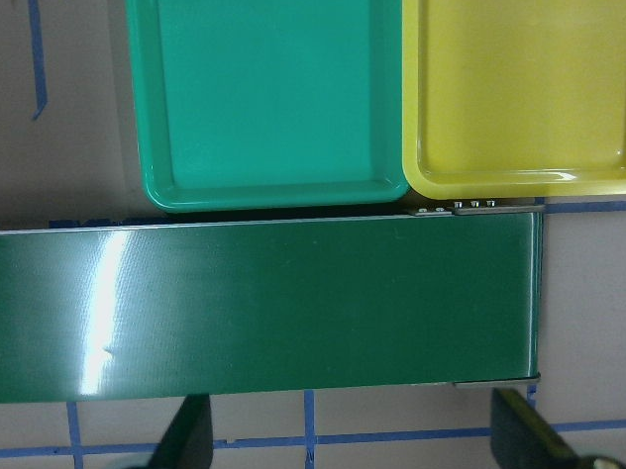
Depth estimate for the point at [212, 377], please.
39.9 centimetres
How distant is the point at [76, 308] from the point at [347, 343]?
23.2 centimetres
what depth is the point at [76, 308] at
39.0 centimetres
